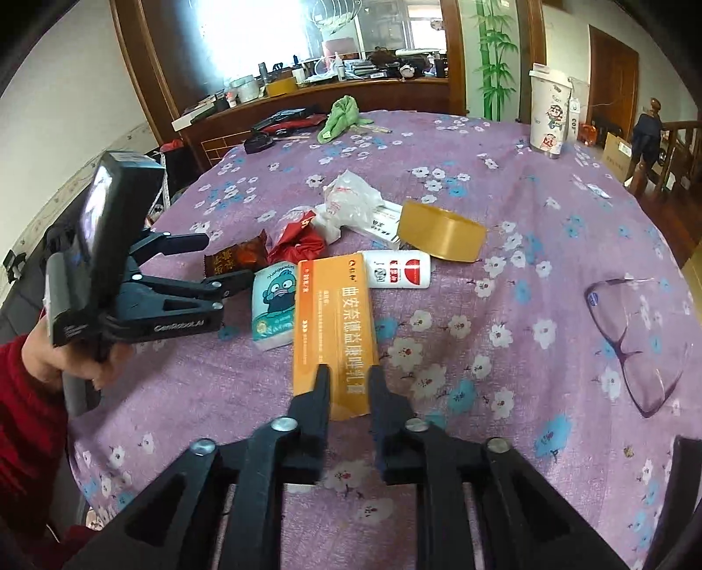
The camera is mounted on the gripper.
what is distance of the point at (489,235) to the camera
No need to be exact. I'd estimate 24 centimeters.
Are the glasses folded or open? The glasses are lying with their arms open.
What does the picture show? Two black grippers reach toward a small pile of packages on a table with a purple floral cloth.
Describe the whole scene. A table covered with a purple floral cloth holds a small pile of items in the middle, including an orange box with Chinese text, wrappers and a white tube-like container, with a pair of glasses to the right. A person in a red sleeve holds a black gripper device on the left, and another black gripper reaches in from the bottom. Behind the table are a cluttered wooden ledge, a mirror or window, and a wall with a green bamboo design.
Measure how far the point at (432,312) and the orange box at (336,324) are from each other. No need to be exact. Estimated: 8 centimeters.
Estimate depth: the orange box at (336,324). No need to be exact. Its depth is about 16 centimeters.
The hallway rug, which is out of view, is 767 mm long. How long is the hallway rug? The hallway rug is 767 mm long.
